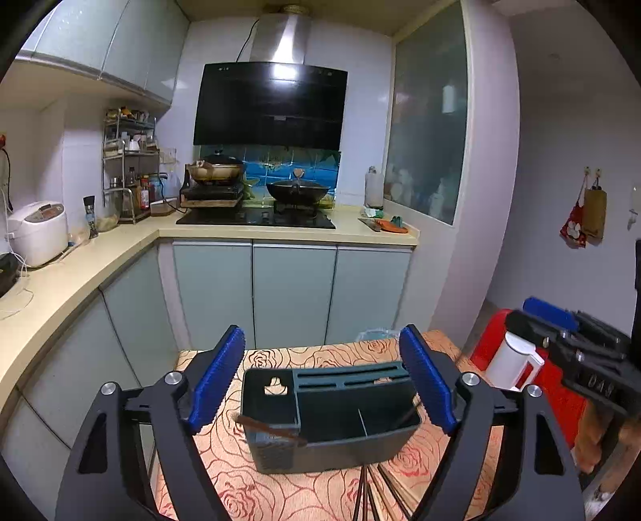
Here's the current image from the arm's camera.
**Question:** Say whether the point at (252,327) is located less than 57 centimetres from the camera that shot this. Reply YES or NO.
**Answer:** NO.

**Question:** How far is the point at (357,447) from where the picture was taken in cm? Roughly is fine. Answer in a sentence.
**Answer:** The scene depth at the point at (357,447) is 23 centimetres.

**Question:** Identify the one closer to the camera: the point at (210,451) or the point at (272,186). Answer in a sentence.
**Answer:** Of the point at (210,451) and the point at (272,186), the shallower in depth is the point at (210,451).

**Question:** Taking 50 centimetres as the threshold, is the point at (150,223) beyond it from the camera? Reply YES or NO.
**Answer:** YES.

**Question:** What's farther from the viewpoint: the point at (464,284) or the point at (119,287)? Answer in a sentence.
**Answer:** In this photo, of the point at (464,284) and the point at (119,287), the more distant one is the point at (464,284).

